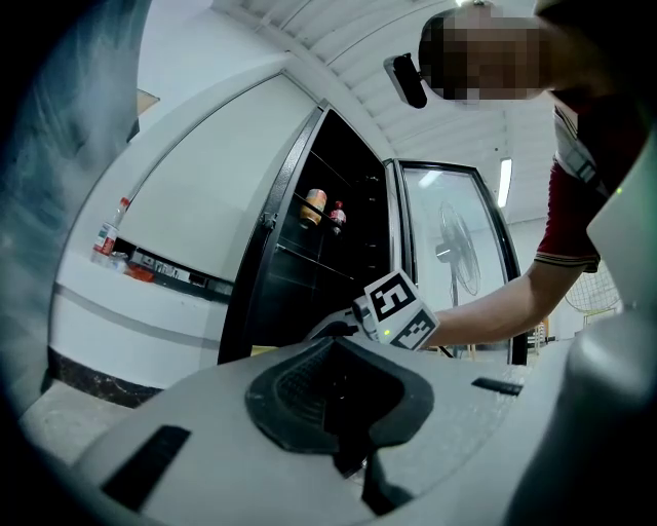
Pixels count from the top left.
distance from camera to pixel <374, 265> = 48.0 centimeters
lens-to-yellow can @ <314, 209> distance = 38.0 centimeters
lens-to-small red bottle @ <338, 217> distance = 52.2 centimeters
